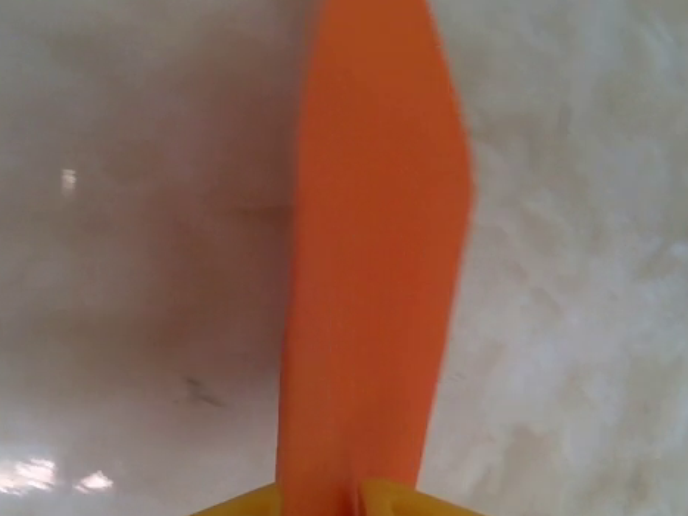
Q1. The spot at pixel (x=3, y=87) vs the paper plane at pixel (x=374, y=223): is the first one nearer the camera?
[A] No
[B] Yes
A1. B

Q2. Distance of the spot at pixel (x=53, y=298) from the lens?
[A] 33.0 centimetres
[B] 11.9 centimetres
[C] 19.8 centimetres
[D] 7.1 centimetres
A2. B

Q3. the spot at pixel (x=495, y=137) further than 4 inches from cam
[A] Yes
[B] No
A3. A

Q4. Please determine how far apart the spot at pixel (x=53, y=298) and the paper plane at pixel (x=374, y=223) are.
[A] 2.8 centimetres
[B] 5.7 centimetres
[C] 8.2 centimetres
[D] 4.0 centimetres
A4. C

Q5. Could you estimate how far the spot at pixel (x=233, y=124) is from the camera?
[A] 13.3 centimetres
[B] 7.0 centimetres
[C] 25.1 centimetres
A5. A

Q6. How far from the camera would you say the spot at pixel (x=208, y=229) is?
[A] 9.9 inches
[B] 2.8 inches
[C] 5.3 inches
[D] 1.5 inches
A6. C

